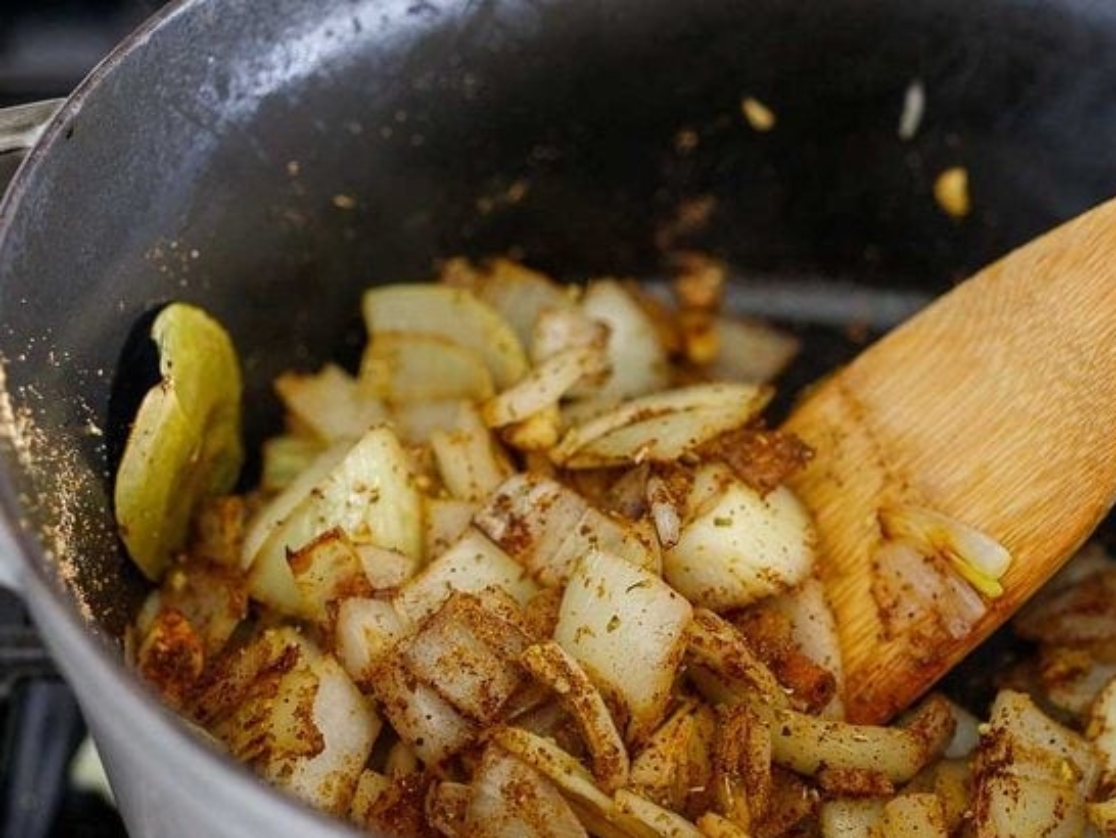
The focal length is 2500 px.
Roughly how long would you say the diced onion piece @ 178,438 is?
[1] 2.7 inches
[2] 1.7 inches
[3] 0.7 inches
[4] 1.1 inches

2

